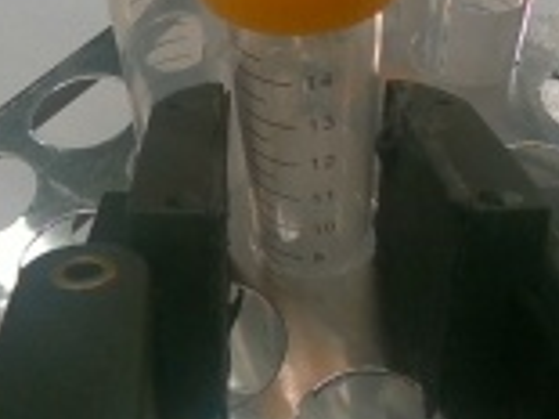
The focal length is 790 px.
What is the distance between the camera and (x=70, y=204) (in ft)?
0.391

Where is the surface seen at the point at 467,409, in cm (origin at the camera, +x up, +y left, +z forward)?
(-2.0, -1.9, 8.3)

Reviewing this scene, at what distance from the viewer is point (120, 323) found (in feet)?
0.216

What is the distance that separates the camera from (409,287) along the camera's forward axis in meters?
0.087

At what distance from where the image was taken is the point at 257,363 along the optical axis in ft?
0.329

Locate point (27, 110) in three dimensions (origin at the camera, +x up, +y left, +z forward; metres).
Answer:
(0.017, 0.044, 0.134)

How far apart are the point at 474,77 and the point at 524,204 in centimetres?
6.0

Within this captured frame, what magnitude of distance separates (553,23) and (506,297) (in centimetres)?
8.1

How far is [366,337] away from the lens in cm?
9.5

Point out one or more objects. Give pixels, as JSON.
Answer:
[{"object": "clear tube", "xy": [304, 135]}]

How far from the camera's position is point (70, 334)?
64 millimetres

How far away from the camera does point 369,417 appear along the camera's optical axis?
0.095 metres

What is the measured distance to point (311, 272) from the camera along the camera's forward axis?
9.4 centimetres

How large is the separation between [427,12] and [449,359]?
0.217 ft
